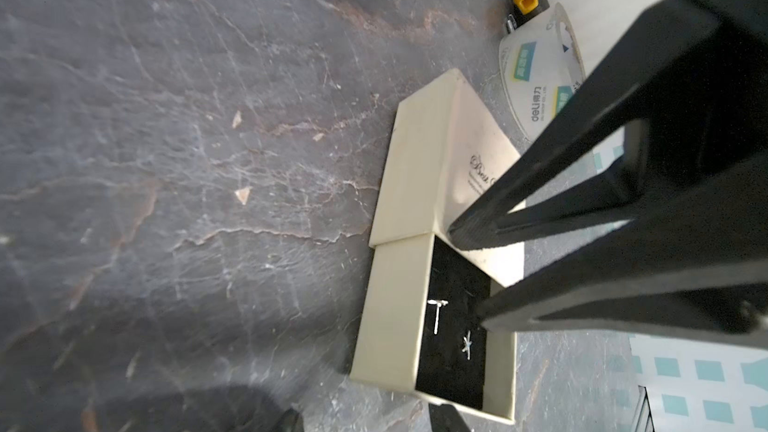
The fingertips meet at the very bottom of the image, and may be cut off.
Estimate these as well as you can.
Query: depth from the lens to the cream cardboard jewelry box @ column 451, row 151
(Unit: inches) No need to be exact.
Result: 5
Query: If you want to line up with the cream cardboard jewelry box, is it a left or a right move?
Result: right
